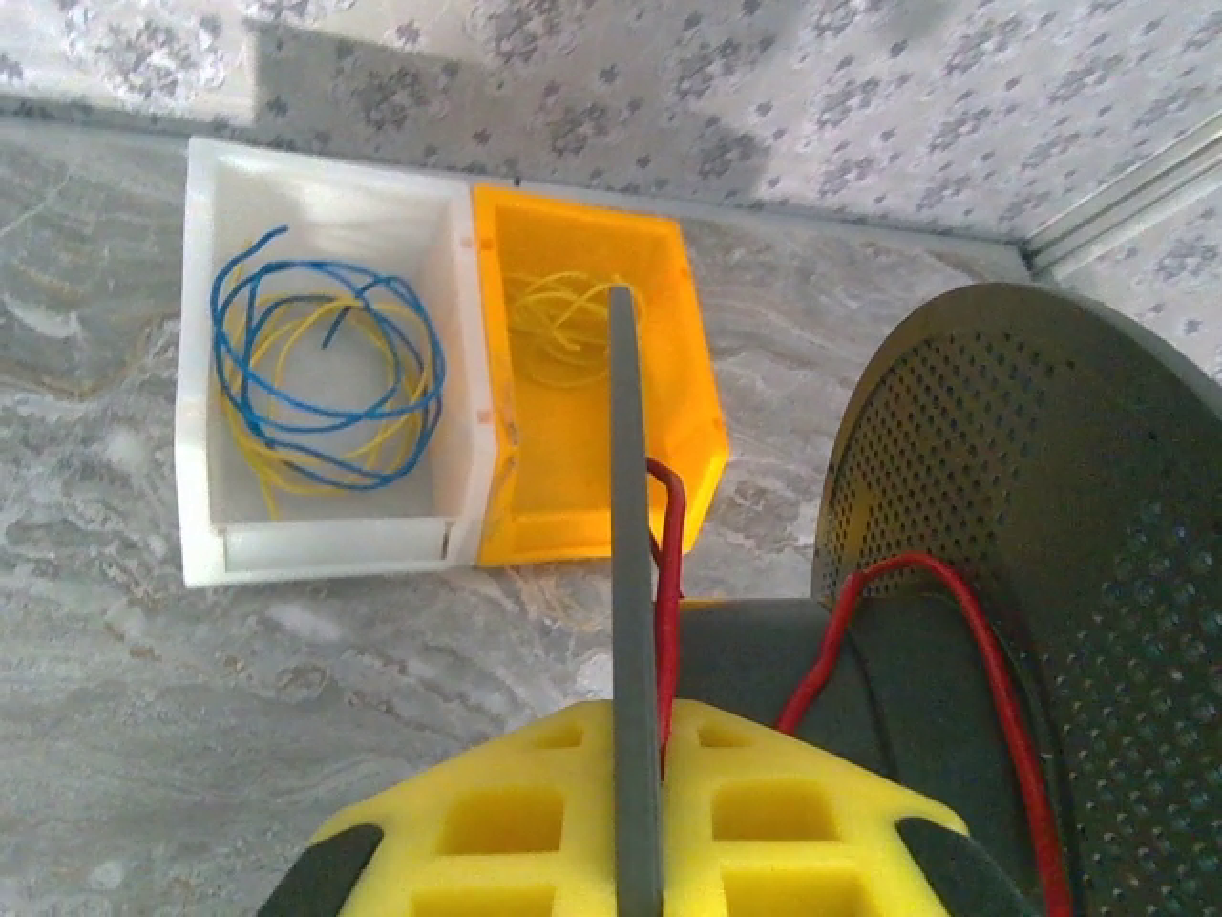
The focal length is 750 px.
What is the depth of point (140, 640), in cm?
31.1
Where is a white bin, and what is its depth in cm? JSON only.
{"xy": [201, 383], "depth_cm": 28.1}
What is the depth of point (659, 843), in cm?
5.7
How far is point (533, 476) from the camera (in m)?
0.413
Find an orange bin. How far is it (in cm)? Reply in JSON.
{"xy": [697, 363], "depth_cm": 39.6}
